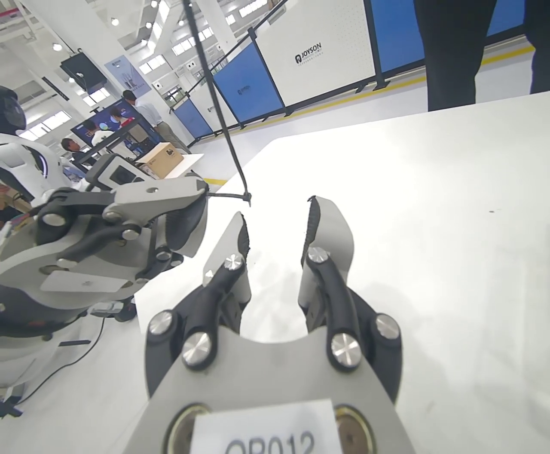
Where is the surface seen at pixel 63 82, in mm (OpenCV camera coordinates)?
(-4190, -2603, 3638)

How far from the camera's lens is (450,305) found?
15.8cm

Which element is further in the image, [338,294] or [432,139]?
[432,139]

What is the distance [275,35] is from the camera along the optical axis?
2232mm

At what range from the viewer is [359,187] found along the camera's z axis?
0.988ft

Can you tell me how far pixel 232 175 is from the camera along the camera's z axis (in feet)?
7.827

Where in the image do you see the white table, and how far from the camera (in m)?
[429,193], 0.235 m

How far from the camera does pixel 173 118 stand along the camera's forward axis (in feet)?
14.249

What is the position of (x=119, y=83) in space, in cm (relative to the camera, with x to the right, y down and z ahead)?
(-297.1, -248.8, 353.6)

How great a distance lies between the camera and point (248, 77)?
287.4cm

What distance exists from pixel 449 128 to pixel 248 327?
40.0 cm

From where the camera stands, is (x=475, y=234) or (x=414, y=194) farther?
(x=414, y=194)

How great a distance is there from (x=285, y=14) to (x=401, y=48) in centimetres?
123.8

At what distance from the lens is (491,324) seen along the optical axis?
5.48 inches

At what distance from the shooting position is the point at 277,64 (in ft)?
8.085

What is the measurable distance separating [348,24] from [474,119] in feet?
7.361

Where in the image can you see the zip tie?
(223, 125)

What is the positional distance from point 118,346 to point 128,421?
1.997 feet

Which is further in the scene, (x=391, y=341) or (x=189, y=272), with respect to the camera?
(x=189, y=272)
